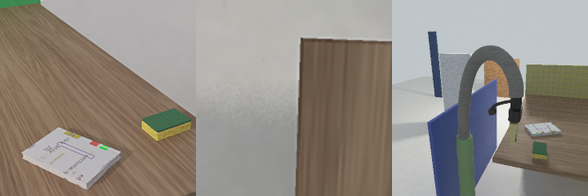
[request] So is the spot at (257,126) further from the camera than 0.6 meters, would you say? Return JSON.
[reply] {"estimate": true}
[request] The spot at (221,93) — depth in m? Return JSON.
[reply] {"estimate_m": 0.906}
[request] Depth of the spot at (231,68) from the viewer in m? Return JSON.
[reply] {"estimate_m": 0.900}
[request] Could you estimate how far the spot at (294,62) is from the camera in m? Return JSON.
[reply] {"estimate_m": 0.896}
